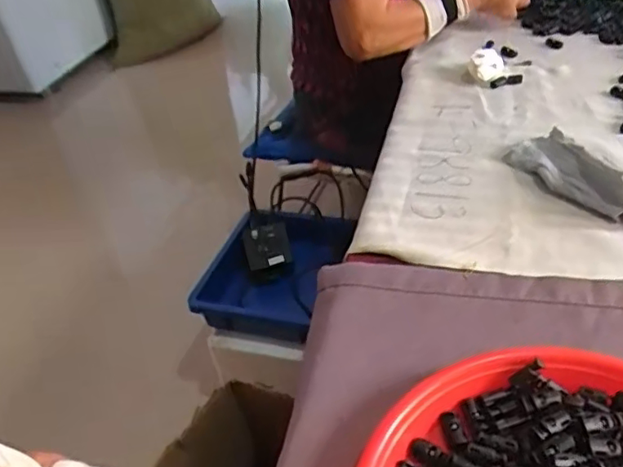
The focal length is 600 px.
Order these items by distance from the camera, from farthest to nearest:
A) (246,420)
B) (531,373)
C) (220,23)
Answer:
1. (220,23)
2. (246,420)
3. (531,373)

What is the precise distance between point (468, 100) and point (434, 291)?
14.08 inches

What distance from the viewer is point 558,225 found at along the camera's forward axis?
0.563 m

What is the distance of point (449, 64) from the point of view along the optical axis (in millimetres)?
851

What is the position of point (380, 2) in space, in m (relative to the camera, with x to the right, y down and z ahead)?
(0.103, -0.342, 0.876)

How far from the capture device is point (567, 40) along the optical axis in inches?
34.79

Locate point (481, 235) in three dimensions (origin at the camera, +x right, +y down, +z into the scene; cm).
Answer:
(16.5, 0.2, 56.7)

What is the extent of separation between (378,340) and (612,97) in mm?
476

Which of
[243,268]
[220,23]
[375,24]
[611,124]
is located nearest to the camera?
[611,124]

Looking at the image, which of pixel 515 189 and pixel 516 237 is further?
pixel 515 189

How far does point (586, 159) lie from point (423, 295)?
0.764 ft

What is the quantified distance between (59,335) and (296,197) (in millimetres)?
991

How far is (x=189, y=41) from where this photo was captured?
238.6 cm

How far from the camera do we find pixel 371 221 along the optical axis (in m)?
0.605

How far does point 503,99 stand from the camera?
2.490 feet

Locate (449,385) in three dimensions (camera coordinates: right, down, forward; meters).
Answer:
(0.098, 0.108, 0.417)

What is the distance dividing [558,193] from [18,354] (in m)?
1.621

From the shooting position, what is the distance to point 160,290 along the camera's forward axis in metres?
1.689

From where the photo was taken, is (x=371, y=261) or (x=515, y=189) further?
(x=515, y=189)

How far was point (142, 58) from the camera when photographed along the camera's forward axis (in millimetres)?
2414

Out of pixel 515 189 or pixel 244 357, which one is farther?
pixel 244 357

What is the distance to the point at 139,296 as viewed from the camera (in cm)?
170.0

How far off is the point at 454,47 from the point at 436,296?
53.4cm
